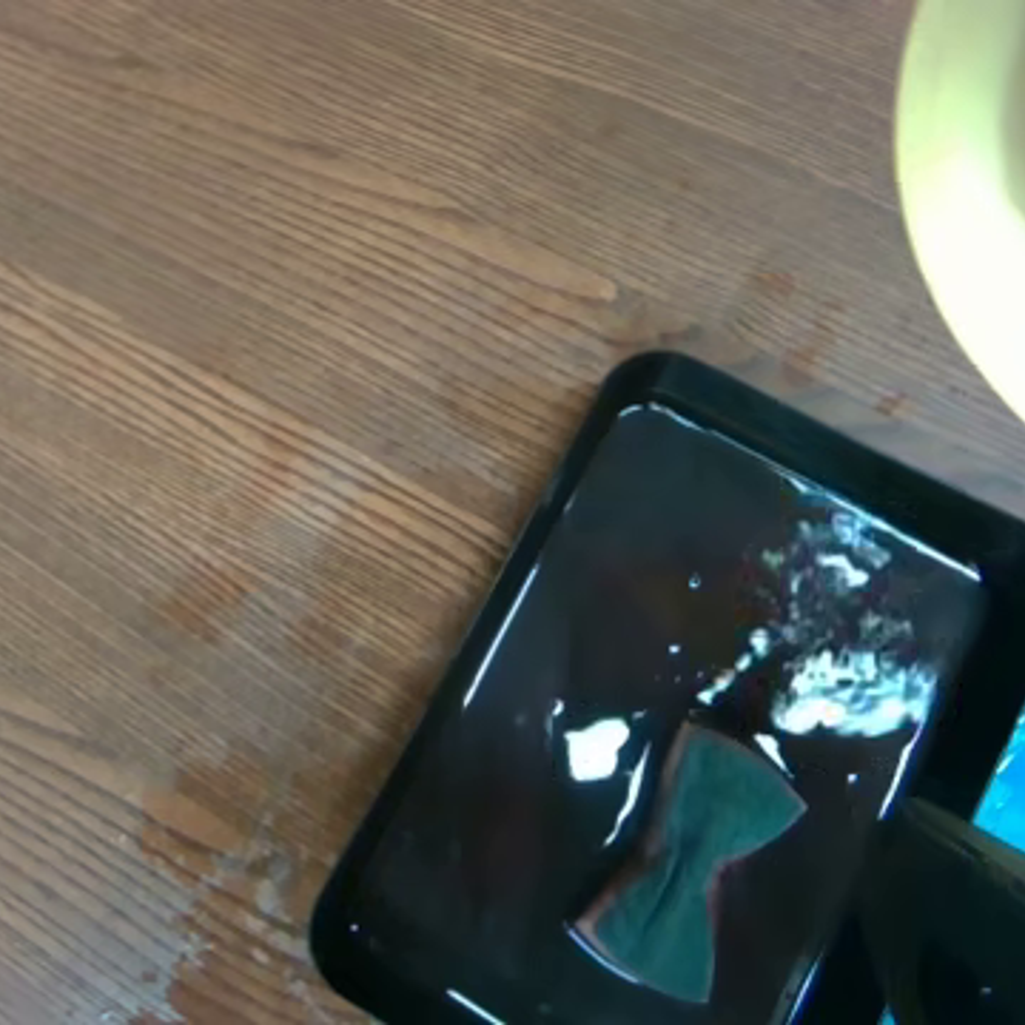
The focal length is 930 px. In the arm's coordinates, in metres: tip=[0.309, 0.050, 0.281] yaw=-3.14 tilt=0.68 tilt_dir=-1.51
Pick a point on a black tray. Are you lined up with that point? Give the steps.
Black tray: at (647, 627)
Going straight down, the gripper lands at: (450, 753)
Offset right in the image ≈ 0.081 m
Offset up in the image ≈ 0.050 m
Image right, in the arm's axes = (cos(yaw), sin(yaw)) = (cos(-3.14), sin(-3.14)) = (-1.000, -0.002)
Image up, in the arm's axes = (-sin(yaw), cos(yaw)) = (0.002, -1.000)
Move = offset right × image right + offset up × image up = 0.081 × (-1.000, -0.002) + 0.050 × (0.002, -1.000) = (-0.081, -0.050) m
New position = tip + move = (0.309, 0.050) + (-0.081, -0.050) = (0.228, 0.000) m
Length of the move = √((-0.081)² + (-0.050)²) = 0.095 m
Lined up (within 0.02 m)? 0.095 ≥ 0.02, so no
